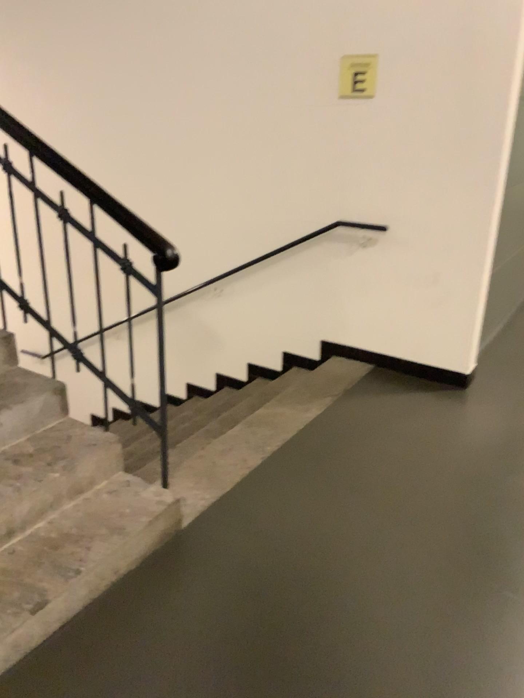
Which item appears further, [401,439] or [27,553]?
[401,439]

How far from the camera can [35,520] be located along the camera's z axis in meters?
1.99

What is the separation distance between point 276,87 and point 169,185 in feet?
3.56

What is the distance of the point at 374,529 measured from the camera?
7.40ft

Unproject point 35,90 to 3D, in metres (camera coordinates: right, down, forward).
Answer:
(-1.80, -2.01, 4.66)

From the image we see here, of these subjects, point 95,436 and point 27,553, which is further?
point 95,436

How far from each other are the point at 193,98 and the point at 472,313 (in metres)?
2.28

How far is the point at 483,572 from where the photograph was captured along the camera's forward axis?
6.72 feet

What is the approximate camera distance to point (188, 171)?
4.10m

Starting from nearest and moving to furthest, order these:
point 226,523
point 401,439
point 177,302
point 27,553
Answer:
point 27,553
point 226,523
point 401,439
point 177,302

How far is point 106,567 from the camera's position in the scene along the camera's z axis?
195 cm

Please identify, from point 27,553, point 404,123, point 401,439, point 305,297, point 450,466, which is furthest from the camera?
point 305,297

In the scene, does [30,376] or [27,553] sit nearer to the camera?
[27,553]

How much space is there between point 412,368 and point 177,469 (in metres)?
1.70

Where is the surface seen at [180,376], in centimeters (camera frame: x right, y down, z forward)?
(-64, 28, 463)

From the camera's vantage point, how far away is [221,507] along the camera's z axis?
92.8 inches

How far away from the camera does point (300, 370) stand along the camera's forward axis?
3.78m

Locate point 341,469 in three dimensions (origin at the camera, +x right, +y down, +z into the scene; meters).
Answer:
(0.36, 0.58, 2.64)

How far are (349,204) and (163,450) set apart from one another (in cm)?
199

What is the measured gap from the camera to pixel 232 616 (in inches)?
72.5

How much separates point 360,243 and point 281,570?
2133 millimetres

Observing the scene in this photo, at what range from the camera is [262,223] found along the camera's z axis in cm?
389

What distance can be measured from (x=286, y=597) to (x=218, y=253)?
8.86 feet
